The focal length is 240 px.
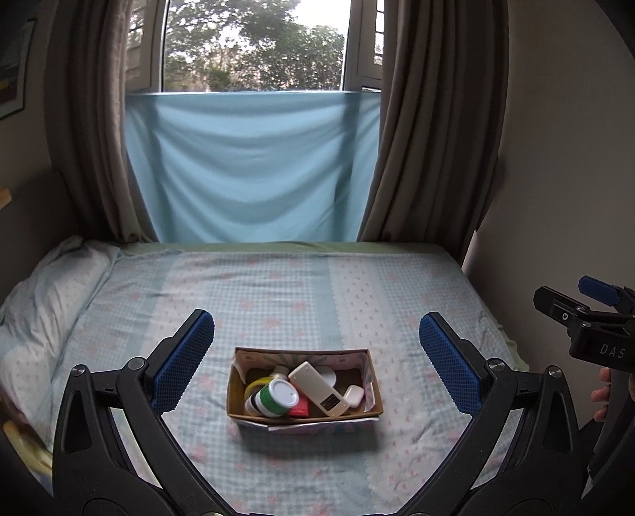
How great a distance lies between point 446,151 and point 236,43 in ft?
3.06

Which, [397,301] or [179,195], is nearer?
[397,301]

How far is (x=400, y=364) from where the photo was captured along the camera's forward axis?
60.2 centimetres

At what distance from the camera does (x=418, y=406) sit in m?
0.49

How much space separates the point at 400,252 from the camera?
3.430 ft

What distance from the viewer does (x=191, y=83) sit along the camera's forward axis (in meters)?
0.75

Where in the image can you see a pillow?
[47, 286]

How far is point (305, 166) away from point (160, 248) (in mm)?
761

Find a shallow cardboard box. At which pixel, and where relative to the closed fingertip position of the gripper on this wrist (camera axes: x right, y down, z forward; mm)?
(237, 396), offset (-180, 305, 319)

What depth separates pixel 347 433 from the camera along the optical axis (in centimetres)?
44.0

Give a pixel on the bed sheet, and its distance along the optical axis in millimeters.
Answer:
(318, 286), 854 millimeters

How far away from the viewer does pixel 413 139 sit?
0.76m

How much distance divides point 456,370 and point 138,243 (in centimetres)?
130.2

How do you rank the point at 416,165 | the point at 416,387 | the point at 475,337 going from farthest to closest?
the point at 416,165
the point at 475,337
the point at 416,387

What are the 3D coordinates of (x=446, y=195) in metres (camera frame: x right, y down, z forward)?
(0.554, -0.211, 0.930)

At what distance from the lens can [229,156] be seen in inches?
36.52

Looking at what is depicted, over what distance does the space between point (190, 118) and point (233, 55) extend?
316 mm

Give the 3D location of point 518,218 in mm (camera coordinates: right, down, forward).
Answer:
(773, -104, 700)

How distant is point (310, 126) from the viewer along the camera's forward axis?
2.952 feet

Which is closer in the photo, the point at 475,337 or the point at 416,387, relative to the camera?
the point at 416,387

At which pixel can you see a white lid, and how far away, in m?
(278, 396), 0.405 m

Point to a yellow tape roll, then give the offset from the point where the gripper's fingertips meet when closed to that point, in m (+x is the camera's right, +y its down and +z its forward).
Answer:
(253,387), offset (-0.143, 0.286, 0.341)

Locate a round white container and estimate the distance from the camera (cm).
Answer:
(327,375), 53.4 cm
